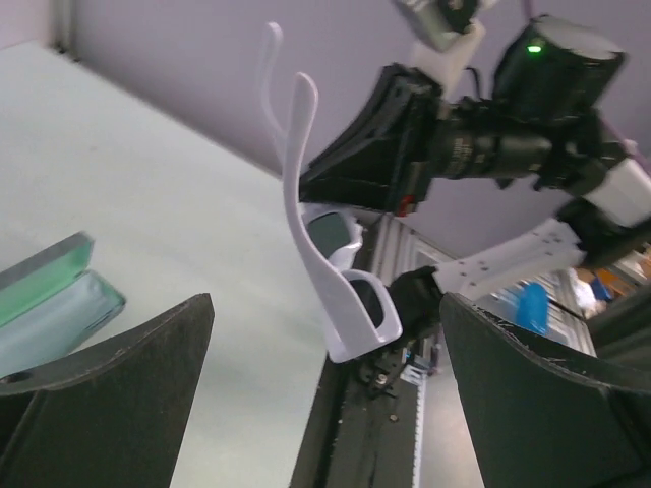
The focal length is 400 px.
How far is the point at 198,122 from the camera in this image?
0.834 meters

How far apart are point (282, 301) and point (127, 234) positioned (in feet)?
0.788

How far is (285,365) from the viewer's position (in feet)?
1.773

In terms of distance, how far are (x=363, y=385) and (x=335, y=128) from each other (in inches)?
18.87

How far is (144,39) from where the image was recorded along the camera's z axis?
29.48 inches

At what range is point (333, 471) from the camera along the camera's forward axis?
47.5 centimetres

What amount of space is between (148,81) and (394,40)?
1.638 ft

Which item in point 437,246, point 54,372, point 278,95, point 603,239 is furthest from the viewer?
point 437,246

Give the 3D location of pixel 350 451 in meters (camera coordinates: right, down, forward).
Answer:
(0.027, 0.260, 0.500)

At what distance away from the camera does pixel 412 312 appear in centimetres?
54.3

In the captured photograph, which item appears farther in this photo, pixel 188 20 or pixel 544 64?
pixel 188 20

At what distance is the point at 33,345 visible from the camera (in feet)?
1.367

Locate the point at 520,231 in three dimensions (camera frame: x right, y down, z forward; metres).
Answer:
(0.400, -0.032, 0.827)

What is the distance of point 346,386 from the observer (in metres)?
0.557

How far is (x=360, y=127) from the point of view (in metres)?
0.304

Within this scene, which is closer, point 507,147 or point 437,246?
point 507,147

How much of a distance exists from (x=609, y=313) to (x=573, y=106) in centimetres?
146.4

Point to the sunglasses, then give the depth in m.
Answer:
(338, 305), 0.209 m
